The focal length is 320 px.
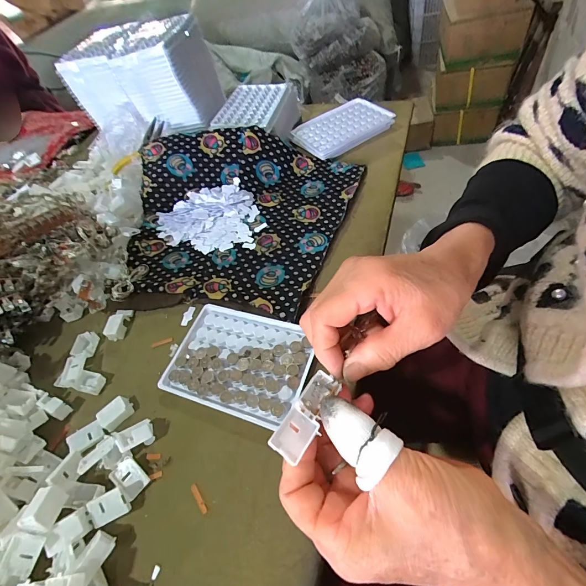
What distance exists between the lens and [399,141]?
47.4 cm

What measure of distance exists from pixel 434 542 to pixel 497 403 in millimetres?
178

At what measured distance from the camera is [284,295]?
1.060 ft

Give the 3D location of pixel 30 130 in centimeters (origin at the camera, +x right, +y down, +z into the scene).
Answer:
(-58.4, -36.2, 71.4)

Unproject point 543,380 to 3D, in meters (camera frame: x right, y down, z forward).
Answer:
(0.154, 0.054, 0.197)

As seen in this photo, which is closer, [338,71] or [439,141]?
[338,71]

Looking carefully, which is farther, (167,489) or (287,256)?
(287,256)

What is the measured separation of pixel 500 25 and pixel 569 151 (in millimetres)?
1506

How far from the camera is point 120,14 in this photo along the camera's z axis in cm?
188.0

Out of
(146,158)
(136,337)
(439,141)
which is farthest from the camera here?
(439,141)

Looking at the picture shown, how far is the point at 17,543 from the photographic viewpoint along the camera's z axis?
212 millimetres

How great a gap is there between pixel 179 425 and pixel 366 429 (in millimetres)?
176

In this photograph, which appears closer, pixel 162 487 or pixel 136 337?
pixel 162 487

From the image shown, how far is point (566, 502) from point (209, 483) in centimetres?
24.5

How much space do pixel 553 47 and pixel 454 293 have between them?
1470 millimetres

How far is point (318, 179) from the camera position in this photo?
1.432ft

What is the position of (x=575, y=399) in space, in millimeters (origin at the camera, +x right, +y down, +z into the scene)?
(167, 63, 190)

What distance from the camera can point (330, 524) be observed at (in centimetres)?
15.5

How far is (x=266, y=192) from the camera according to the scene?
436 mm

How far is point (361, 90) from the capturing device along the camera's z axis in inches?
54.96

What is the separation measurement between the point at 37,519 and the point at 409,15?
2.851 m

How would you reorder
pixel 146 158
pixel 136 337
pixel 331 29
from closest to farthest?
pixel 136 337 → pixel 146 158 → pixel 331 29

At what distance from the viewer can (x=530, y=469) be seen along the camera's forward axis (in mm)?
227
